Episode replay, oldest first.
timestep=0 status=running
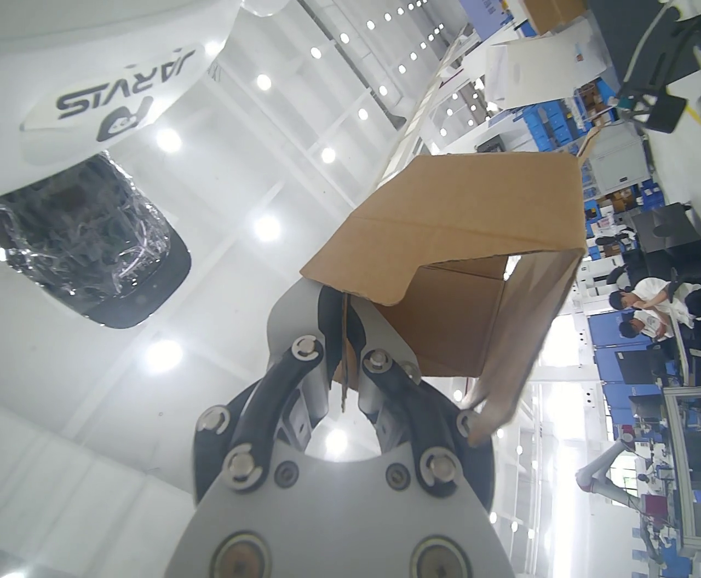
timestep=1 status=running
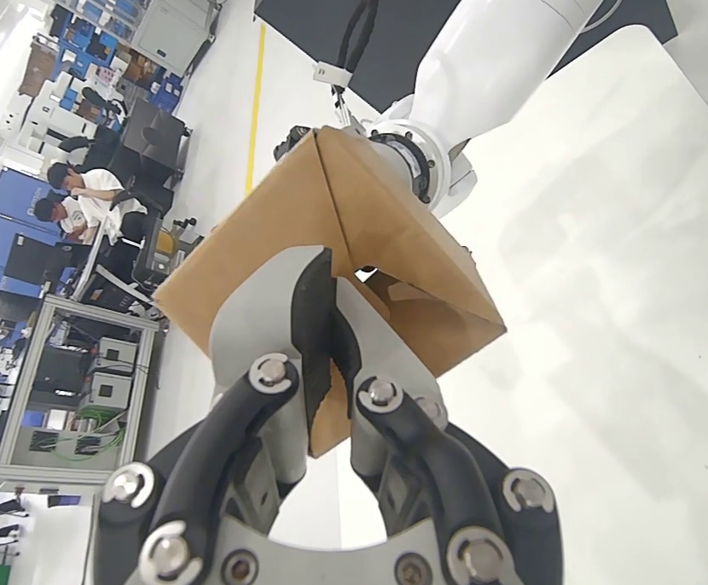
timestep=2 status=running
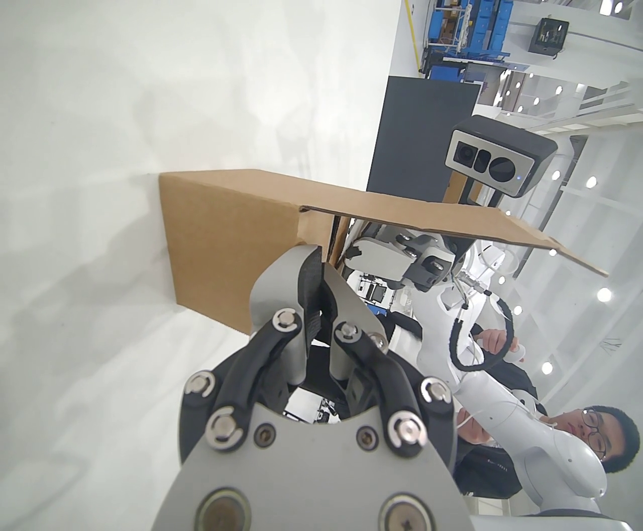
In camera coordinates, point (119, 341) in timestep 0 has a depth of 457cm.
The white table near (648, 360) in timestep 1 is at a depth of 40cm.
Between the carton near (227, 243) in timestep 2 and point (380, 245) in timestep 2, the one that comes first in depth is the carton near (227, 243) in timestep 2.
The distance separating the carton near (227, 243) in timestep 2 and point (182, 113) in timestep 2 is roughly 7cm.
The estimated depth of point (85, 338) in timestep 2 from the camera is 10cm.
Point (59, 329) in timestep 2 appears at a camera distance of 9cm.
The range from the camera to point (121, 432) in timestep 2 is 13cm.
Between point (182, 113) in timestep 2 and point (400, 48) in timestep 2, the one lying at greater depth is point (400, 48) in timestep 2.
